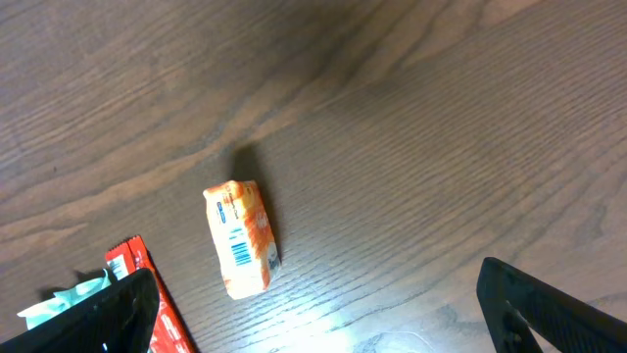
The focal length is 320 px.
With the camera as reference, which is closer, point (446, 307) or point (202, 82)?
point (446, 307)

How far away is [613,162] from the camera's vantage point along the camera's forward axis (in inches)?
9.22

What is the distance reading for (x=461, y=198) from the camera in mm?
243

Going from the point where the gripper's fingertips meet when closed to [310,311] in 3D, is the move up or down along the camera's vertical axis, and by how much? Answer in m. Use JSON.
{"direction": "down", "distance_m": 0.073}

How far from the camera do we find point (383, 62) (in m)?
0.25

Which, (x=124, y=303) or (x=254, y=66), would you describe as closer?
(x=124, y=303)

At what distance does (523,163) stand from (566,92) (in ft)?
0.20

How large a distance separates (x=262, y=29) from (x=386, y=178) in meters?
0.16

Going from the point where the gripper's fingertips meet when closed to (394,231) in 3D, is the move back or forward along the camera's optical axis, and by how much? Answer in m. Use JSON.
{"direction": "forward", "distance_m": 0.152}

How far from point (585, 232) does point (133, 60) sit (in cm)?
38.4

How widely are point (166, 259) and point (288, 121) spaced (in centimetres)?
15.2

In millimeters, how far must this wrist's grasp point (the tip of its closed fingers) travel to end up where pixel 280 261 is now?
165

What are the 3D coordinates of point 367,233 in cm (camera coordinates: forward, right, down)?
(24.9, 4.5, 4.6)

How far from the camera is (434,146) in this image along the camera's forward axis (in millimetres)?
246

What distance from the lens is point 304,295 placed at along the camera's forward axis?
0.25 metres

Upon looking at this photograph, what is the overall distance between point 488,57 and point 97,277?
14.37 inches

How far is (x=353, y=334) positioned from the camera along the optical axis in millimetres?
248

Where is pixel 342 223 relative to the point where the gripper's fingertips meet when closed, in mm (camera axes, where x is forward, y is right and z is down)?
(156, 25, 3)

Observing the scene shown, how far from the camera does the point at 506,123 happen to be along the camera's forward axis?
242 mm

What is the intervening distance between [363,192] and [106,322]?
19.9cm

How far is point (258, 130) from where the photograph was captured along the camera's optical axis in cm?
25.8

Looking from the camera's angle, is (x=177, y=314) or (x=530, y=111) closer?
(x=530, y=111)

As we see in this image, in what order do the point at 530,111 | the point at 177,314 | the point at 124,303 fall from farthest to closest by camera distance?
the point at 177,314
the point at 530,111
the point at 124,303

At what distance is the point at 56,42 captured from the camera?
27.5 centimetres

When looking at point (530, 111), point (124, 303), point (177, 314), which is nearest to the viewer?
point (124, 303)

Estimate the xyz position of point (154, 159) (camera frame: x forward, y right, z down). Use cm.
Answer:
(26.5, -13.1, -1.3)

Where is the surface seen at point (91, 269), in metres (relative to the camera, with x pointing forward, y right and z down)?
(0.268, -0.186, 0.080)
